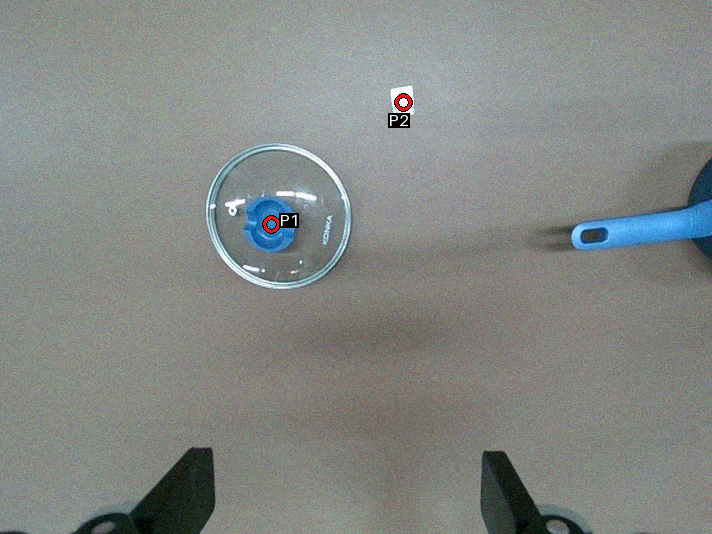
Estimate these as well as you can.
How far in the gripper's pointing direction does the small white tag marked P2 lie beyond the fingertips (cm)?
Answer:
~37.0 cm
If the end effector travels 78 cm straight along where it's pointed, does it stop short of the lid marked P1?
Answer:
no
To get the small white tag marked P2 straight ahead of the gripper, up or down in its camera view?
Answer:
up
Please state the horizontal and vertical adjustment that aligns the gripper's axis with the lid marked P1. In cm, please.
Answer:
10.7 cm to the left, 10.0 cm up
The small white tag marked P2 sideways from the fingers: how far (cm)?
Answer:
3.7 cm to the right
